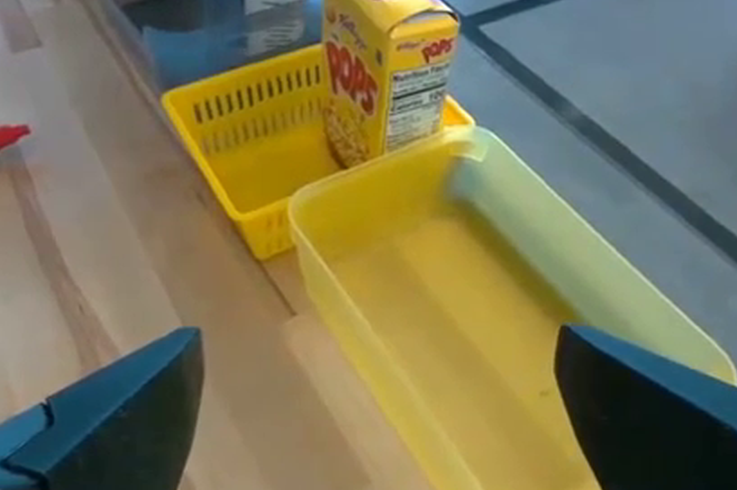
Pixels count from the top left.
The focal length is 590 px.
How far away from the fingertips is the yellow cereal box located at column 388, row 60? Distance from the fingertips to the yellow cereal box located at column 388, row 60: 20.6 cm.
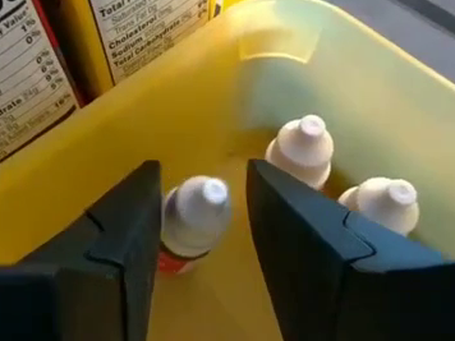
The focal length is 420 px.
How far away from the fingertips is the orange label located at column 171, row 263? Distance from the fingertips to the orange label located at column 171, row 263: 2.7 cm.
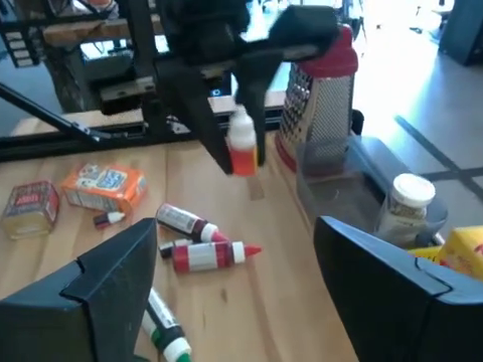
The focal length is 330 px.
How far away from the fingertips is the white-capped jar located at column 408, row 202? Distance from the fingertips to the white-capped jar located at column 408, row 202: 34.4 cm.
